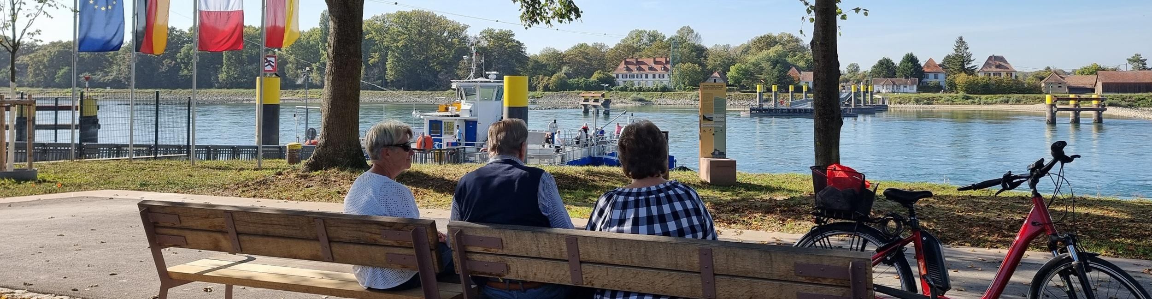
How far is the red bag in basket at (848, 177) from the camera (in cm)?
414.5
